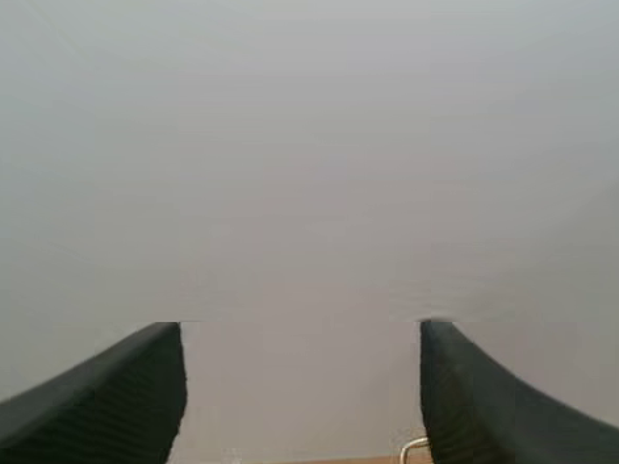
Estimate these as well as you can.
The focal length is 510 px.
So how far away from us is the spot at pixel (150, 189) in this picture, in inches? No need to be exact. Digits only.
21
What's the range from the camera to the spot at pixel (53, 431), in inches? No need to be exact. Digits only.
3
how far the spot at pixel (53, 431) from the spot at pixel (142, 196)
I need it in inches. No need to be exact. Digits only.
19
